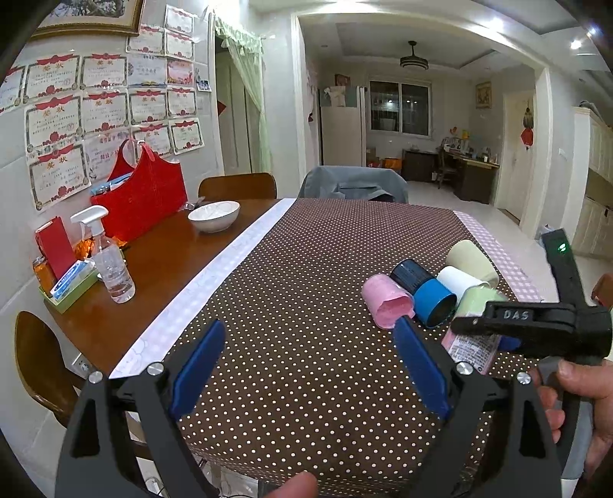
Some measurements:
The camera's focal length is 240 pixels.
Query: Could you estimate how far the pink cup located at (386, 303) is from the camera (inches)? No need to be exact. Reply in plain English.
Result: The camera is 12 inches from the pink cup located at (386, 303).
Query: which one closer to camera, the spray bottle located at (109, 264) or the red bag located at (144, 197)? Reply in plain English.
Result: Closer: the spray bottle
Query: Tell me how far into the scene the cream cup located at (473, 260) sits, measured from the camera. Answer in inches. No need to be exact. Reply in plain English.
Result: I'd say 14 inches.
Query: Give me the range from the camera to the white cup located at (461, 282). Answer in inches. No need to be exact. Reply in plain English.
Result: It's about 13 inches away.
